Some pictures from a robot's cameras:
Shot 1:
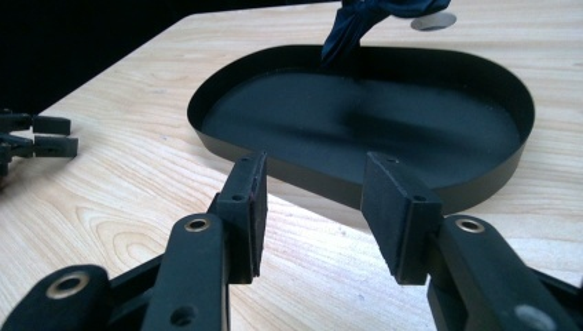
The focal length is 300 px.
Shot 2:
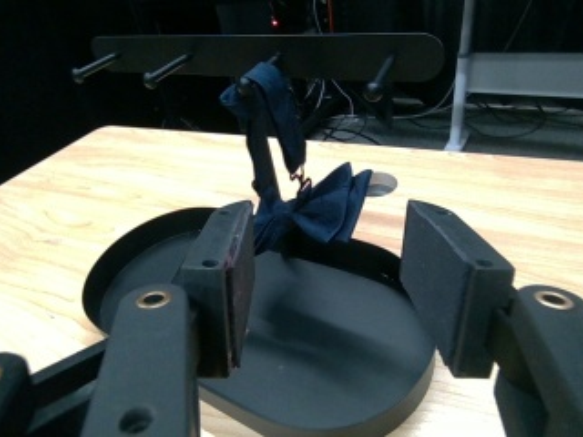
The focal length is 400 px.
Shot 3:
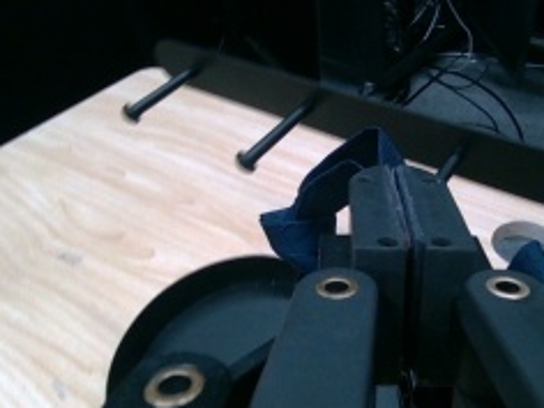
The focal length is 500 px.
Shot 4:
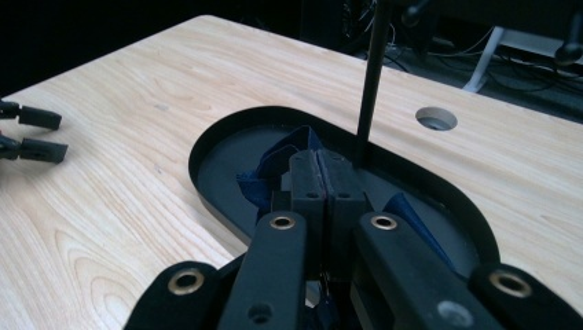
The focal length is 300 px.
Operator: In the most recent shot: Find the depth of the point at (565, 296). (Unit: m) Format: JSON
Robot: {"result_m": 0.224}
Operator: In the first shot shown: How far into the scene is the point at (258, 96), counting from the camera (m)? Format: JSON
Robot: {"result_m": 0.333}
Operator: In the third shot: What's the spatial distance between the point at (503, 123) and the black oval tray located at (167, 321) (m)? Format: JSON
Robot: {"result_m": 1.419}
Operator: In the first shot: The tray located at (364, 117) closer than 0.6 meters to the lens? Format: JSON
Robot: {"result": true}
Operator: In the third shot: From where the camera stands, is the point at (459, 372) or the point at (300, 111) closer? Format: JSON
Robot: {"result": "point at (459, 372)"}
